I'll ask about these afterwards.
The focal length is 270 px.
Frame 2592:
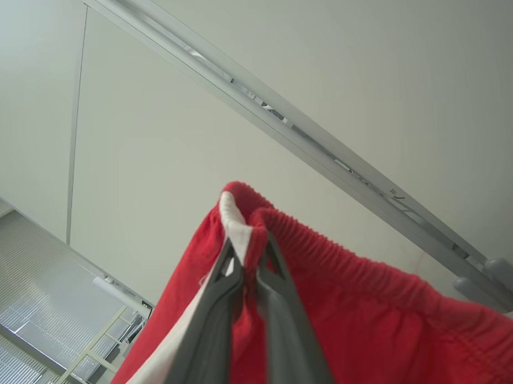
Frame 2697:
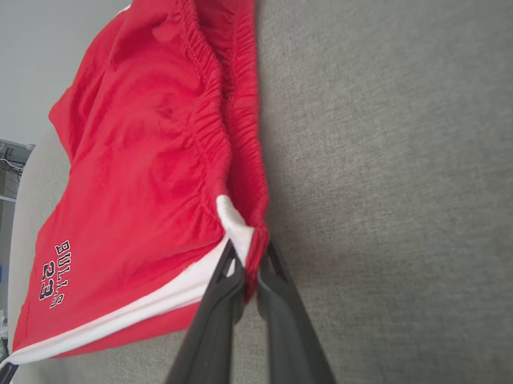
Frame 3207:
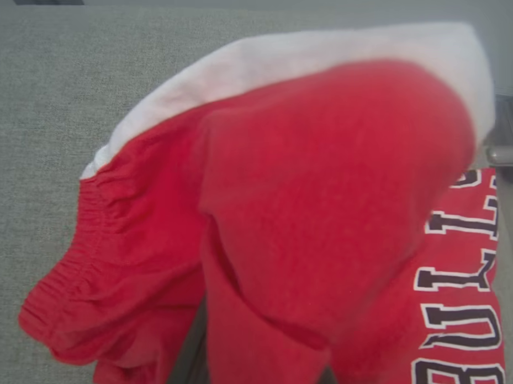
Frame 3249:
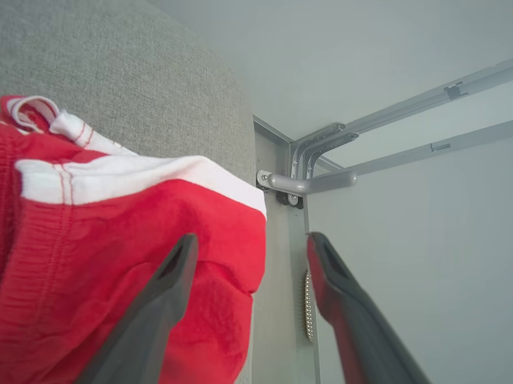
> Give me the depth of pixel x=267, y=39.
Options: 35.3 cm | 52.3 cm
52.3 cm
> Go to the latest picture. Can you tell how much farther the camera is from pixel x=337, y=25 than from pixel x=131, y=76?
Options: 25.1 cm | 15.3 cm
25.1 cm
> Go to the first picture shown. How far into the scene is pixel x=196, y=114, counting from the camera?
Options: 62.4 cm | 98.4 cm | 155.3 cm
62.4 cm
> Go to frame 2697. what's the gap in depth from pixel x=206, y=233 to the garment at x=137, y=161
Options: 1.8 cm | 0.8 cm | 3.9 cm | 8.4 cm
3.9 cm
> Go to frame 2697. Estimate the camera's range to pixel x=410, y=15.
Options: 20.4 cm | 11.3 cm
11.3 cm
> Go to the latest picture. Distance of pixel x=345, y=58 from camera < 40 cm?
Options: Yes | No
No
